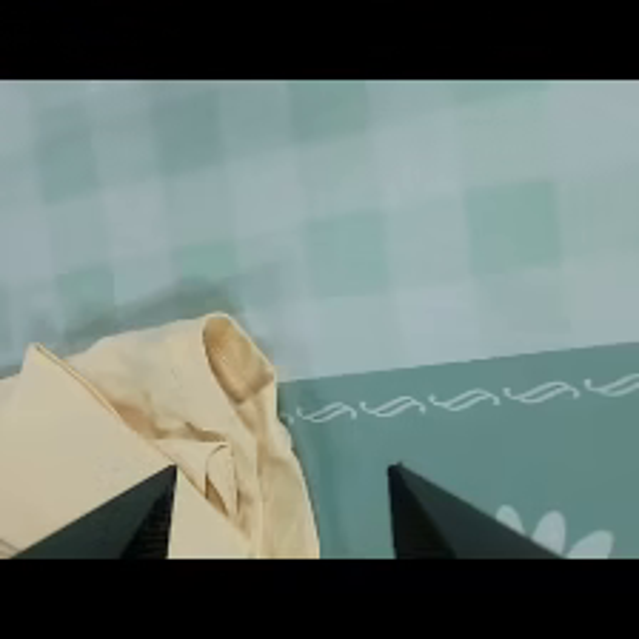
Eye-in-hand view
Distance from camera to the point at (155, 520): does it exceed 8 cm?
Yes
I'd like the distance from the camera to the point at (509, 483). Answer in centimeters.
32.0 cm
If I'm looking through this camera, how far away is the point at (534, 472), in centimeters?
31.5 cm
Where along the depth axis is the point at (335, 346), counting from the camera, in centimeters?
34.2 cm
